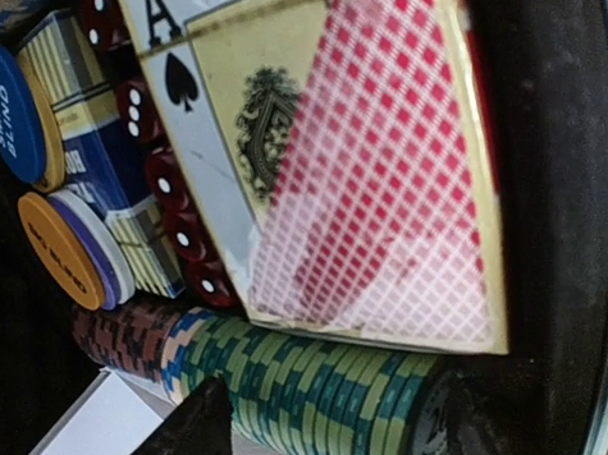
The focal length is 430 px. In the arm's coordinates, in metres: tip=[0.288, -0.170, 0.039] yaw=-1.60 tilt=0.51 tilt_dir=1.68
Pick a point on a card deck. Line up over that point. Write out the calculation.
Card deck: pixel (334, 115)
Going straight down, the gripper lands at: (337, 402)
Offset right in the image ≈ -0.003 m
Offset up in the image ≈ 0.068 m
Image right, in the arm's axes = (cos(yaw), sin(yaw)) = (cos(-1.60), sin(-1.60)) = (-0.029, -1.000)
Image up, in the arm's axes = (-sin(yaw), cos(yaw)) = (1.000, -0.029)
Move = offset right × image right + offset up × image up = -0.003 × (-0.029, -1.000) + 0.068 × (1.000, -0.029) = (0.068, 0.001) m
Goal = tip + move = (0.288, -0.170) + (0.068, 0.001) = (0.356, -0.169) m
Length of the move = √(0.068² + 0.001²) = 0.068 m
Lined up before moving (within 0.02 m)? 0.068 ≥ 0.02, so no
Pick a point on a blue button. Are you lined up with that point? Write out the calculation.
Blue button: pixel (13, 109)
Going straight down, the gripper lands at: (337, 402)
Offset right in the image ≈ -0.109 m
Offset up in the image ≈ 0.059 m
Image right, in the arm's axes = (cos(yaw), sin(yaw)) = (cos(-1.60), sin(-1.60)) = (-0.029, -1.000)
Image up, in the arm's axes = (-sin(yaw), cos(yaw)) = (1.000, -0.029)
Move = offset right × image right + offset up × image up = -0.109 × (-0.029, -1.000) + 0.059 × (1.000, -0.029) = (0.062, 0.107) m
Goal = tip + move = (0.288, -0.170) + (0.062, 0.107) = (0.350, -0.063) m
Length of the move = √(0.062² + 0.107²) = 0.124 m
Lined up (within 0.02 m)? 0.124 ≥ 0.02, so no
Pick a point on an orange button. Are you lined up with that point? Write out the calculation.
Orange button: pixel (59, 249)
Going straight down, the gripper lands at: (337, 402)
Offset right in the image ≈ -0.101 m
Offset up in the image ≈ 0.011 m
Image right, in the arm's axes = (cos(yaw), sin(yaw)) = (cos(-1.60), sin(-1.60)) = (-0.029, -1.000)
Image up, in the arm's axes = (-sin(yaw), cos(yaw)) = (1.000, -0.029)
Move = offset right × image right + offset up × image up = -0.101 × (-0.029, -1.000) + 0.011 × (1.000, -0.029) = (0.014, 0.101) m
Goal = tip + move = (0.288, -0.170) + (0.014, 0.101) = (0.302, -0.069) m
Length of the move = √(0.014² + 0.101²) = 0.102 m
Lined up (within 0.02 m)? 0.102 ≥ 0.02, so no
